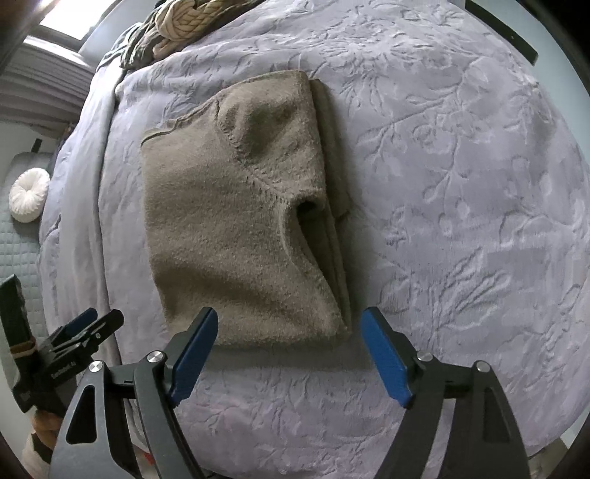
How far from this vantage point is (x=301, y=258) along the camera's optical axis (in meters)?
0.15

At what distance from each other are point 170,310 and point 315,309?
6.39 inches

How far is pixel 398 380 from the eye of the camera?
66 millimetres

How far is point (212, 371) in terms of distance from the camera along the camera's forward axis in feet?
0.70

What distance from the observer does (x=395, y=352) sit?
74 mm

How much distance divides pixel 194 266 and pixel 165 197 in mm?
86

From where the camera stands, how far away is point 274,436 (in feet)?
0.58

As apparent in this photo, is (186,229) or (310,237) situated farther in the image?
(186,229)

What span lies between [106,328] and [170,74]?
41.6 centimetres

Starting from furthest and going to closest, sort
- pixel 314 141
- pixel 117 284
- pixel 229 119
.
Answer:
pixel 117 284 → pixel 229 119 → pixel 314 141

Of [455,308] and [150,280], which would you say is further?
[150,280]

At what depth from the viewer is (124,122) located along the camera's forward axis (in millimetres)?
377

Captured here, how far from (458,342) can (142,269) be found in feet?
1.26

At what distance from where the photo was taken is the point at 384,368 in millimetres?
81

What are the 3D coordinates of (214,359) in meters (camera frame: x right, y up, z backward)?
(-0.082, -0.118, -0.213)

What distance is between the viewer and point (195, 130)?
0.761 feet

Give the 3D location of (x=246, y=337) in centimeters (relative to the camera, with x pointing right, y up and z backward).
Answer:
(-3.7, -7.4, -17.9)

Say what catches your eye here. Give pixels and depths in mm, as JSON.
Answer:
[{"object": "folded tan sweater", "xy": [236, 228], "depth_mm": 186}]
